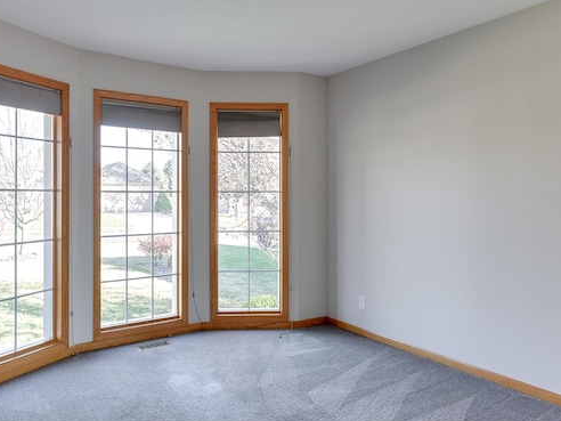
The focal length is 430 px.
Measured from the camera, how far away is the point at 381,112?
390 centimetres

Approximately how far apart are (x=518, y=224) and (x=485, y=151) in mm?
563

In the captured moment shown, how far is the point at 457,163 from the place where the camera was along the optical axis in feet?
10.9

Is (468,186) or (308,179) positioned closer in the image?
(468,186)

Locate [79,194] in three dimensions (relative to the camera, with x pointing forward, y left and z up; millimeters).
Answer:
(3475, 1683, 133)

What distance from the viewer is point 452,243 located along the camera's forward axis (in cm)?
334

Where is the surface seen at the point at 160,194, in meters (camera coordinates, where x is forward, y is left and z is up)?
(3.97, 1.14, 0.15)

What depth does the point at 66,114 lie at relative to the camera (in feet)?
11.0

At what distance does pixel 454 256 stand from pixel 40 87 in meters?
3.42

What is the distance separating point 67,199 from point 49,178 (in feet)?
0.71

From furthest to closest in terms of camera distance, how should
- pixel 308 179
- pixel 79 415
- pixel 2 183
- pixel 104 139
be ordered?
pixel 308 179
pixel 104 139
pixel 2 183
pixel 79 415

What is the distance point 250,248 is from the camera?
4.26 meters

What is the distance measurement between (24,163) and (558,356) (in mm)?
3916

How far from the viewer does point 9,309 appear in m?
3.08

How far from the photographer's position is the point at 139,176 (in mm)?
3844

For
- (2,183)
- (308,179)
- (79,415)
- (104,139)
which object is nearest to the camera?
(79,415)

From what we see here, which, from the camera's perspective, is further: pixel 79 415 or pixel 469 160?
pixel 469 160

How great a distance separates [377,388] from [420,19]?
2.55 metres

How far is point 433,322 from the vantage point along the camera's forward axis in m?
3.48

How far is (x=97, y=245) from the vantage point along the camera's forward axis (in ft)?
11.7

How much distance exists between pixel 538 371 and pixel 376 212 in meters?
1.69

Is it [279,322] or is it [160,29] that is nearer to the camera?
[160,29]

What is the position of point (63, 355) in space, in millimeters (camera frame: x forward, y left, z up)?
(3362, 1754, -1168)
